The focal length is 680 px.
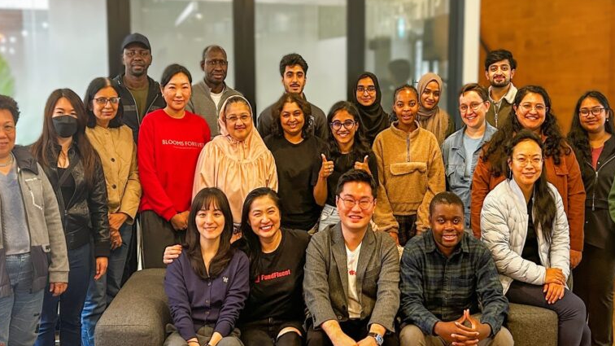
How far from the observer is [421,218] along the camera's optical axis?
3549 millimetres

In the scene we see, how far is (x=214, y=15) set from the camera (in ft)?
17.2

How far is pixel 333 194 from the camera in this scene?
3560 millimetres

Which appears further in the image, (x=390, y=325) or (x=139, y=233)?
(x=139, y=233)

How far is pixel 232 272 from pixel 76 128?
1.02 metres

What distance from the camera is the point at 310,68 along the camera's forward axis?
538 cm

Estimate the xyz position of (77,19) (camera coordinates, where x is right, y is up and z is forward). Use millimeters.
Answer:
(-1648, 1096, 5000)

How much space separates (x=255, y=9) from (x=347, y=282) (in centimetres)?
292

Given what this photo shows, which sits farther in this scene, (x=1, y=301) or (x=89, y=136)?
(x=89, y=136)

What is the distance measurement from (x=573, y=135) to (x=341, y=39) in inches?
91.5

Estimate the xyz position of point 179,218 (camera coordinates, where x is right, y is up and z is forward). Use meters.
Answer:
(-0.65, -0.23, 3.48)

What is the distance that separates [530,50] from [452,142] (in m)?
3.20

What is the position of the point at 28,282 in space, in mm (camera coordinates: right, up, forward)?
(-1167, -460, 2879)

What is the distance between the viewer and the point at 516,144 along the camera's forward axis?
3098mm

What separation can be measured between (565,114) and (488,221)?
11.2ft

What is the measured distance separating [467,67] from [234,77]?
182 cm

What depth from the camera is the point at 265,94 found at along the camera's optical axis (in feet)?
17.4

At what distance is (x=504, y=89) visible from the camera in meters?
3.84

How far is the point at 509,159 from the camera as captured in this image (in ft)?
10.3

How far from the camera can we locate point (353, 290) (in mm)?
3066

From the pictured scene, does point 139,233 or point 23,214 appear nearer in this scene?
point 23,214
